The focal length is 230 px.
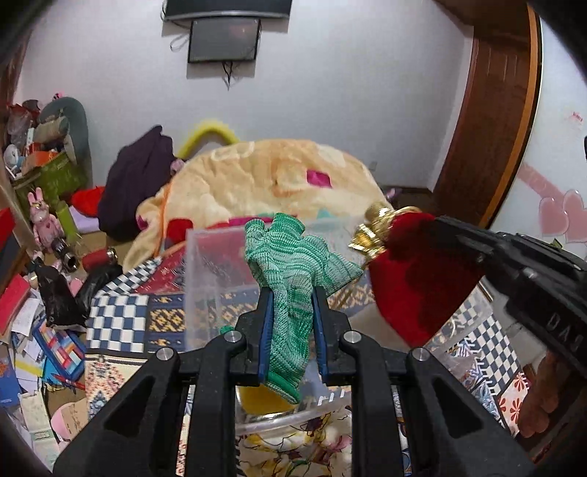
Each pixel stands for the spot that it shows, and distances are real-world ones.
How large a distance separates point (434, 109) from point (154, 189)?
2.224 meters

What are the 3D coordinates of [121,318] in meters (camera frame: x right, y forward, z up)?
(-0.188, 0.181, -0.089)

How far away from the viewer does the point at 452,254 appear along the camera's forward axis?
4.12 inches

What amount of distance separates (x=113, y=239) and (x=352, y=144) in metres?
1.658

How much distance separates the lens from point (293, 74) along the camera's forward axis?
116.0 cm

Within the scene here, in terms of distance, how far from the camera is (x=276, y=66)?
1.099m

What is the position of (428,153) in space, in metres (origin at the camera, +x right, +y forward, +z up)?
(1.347, 1.859, 0.835)

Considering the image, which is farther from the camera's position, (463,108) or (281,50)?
(463,108)

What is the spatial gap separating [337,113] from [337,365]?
1657mm

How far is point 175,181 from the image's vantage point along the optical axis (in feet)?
2.052

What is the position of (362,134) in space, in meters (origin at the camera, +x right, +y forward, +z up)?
(0.533, 1.571, 0.800)

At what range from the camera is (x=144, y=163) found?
0.602 meters

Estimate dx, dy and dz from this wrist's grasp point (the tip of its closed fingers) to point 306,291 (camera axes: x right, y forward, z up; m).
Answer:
(0.007, -0.016, 0.006)

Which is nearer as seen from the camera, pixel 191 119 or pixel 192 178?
pixel 192 178

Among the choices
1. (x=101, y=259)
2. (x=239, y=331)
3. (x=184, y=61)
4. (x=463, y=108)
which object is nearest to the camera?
(x=239, y=331)

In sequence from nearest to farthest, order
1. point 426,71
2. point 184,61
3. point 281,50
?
1. point 184,61
2. point 281,50
3. point 426,71

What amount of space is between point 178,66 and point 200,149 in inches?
23.23

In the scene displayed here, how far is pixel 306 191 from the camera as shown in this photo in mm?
625

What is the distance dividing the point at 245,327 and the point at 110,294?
240 millimetres

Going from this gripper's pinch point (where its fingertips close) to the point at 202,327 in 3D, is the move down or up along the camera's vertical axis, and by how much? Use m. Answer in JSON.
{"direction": "down", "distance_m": 0.025}

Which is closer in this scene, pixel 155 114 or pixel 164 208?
pixel 164 208

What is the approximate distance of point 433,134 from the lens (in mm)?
1713

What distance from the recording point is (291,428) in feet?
0.406

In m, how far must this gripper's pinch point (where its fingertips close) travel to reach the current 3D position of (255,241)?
0.040

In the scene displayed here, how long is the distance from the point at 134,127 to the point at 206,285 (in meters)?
1.469

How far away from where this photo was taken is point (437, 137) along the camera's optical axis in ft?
5.748

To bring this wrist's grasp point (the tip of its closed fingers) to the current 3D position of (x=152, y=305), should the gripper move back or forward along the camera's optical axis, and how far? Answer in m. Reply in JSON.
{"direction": "forward", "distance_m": 0.073}
